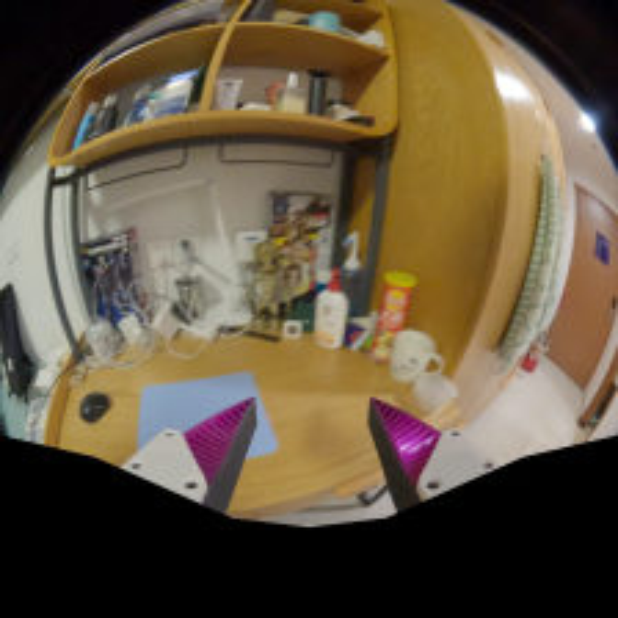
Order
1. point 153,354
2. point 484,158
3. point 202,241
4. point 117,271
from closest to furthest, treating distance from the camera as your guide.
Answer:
point 484,158
point 153,354
point 117,271
point 202,241

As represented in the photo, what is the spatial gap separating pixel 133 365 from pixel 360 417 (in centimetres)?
44.7

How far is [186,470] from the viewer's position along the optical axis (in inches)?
2.63

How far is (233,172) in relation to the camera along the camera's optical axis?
2.066ft

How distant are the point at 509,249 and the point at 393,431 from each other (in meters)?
0.454

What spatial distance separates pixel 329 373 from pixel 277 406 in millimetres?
126

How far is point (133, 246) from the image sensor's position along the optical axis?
0.548 meters

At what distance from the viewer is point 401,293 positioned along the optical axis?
1.577ft

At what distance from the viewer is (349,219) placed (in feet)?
2.445

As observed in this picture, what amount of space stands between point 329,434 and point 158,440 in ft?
0.945

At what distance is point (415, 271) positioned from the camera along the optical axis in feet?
1.773

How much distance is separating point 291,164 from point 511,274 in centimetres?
70.1

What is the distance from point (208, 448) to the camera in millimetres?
90

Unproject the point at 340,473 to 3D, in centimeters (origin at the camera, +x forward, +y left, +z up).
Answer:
(26.6, -4.2, -22.0)

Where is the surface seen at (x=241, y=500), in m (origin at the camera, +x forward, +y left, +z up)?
(0.215, 0.084, -0.238)

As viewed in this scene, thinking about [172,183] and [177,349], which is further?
[172,183]

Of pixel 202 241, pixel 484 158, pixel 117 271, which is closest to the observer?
pixel 484 158

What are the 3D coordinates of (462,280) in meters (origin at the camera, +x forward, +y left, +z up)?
(0.418, -0.310, 0.058)

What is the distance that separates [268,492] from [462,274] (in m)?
0.504

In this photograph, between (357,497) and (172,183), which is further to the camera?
(357,497)

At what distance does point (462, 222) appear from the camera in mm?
391

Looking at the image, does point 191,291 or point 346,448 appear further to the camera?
point 191,291

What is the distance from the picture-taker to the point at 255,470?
0.259 meters
